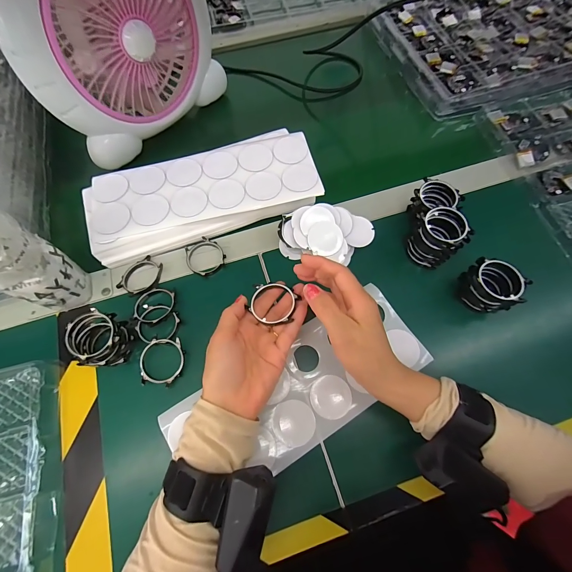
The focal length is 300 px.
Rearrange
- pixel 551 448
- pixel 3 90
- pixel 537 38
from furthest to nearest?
1. pixel 537 38
2. pixel 3 90
3. pixel 551 448

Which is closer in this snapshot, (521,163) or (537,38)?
(521,163)

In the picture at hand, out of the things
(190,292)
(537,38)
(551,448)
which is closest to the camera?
(551,448)

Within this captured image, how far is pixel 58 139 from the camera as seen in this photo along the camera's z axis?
47.1 cm

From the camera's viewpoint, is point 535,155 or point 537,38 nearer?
point 535,155

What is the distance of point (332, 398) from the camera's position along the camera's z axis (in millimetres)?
313

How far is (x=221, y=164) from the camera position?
0.384 metres

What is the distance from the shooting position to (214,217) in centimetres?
35.9

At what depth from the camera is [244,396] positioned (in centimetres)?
26.2

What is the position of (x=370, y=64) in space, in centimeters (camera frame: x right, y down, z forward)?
(17.1, -44.9, 61.0)

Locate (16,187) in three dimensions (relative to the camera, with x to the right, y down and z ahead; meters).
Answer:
(-0.325, -0.118, 0.362)

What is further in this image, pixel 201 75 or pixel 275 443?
pixel 201 75

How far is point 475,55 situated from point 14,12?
2.064ft

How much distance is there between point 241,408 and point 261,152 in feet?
1.005

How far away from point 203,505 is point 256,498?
0.050 meters

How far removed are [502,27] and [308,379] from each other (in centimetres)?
68.9

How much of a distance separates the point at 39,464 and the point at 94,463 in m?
0.049

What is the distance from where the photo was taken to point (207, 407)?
252mm

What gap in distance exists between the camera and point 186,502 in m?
0.229

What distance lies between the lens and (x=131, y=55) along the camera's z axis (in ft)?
1.186

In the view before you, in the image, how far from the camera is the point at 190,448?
24.6cm

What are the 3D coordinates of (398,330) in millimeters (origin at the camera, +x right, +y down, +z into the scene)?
(128, 50, 343)

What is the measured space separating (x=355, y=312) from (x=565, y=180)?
0.385 metres
